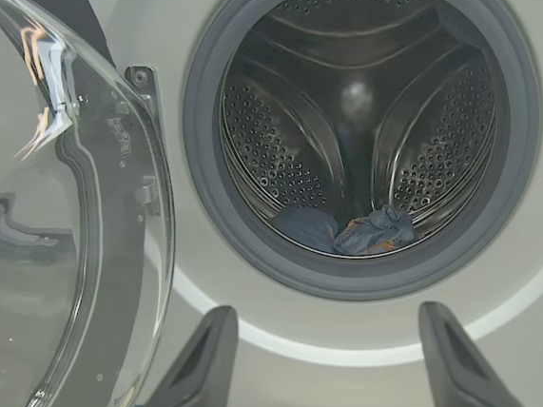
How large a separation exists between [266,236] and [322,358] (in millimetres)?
134

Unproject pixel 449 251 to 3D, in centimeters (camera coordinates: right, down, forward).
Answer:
(16.6, 4.4, 41.5)

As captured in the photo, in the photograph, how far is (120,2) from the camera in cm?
37.9

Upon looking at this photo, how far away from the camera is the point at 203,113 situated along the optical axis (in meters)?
0.41

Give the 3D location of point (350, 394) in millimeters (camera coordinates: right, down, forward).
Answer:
(81, 196, 451)

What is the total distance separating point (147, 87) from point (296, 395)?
1.068ft

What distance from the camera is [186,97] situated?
1.328 feet

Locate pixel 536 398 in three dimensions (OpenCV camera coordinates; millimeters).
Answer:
(272, 199, 426)

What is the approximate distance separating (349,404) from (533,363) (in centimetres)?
19.0

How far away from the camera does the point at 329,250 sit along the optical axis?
45.4 cm

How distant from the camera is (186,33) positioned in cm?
38.6

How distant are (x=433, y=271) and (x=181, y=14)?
303 mm

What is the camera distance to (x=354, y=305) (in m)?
0.44

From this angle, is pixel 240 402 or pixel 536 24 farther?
pixel 240 402

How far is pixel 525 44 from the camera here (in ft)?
1.14

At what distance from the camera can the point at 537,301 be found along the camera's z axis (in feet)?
1.30

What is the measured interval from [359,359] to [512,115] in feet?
0.86

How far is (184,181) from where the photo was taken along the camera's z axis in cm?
43.1

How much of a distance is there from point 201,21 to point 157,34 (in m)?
0.04
